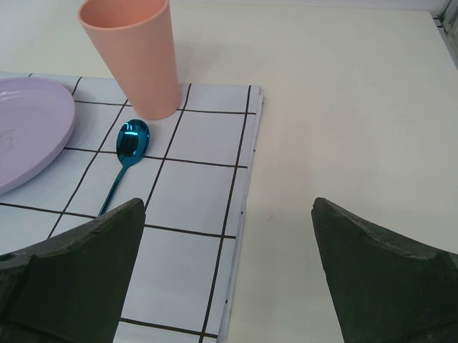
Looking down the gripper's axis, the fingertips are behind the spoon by 139 mm.
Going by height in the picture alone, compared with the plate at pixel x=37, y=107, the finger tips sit lower.
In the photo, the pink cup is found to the left of the gripper.
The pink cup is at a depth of 249 mm.
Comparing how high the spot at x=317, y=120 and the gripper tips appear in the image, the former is higher.
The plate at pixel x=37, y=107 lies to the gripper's left.
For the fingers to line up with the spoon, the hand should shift 106 mm to the left.
